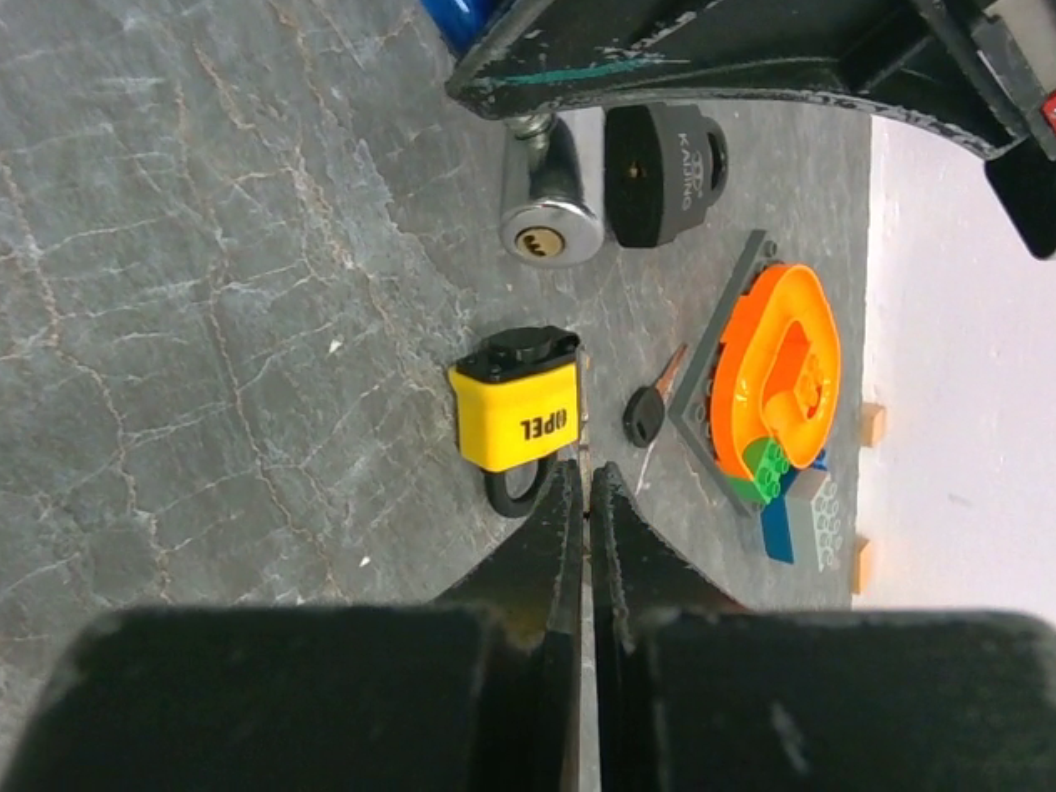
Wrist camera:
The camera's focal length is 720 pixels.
With the gripper camera view in mind, would the yellow padlock @ (x=513, y=381) be narrower than 10 cm?
Yep.
If the black padlock @ (x=665, y=144) is your reference, is the yellow padlock @ (x=513, y=381) up or down in this image?
Down.
Which direction in the image, down or up, should the key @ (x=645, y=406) be moved toward the black padlock @ (x=665, y=144)?
Up.
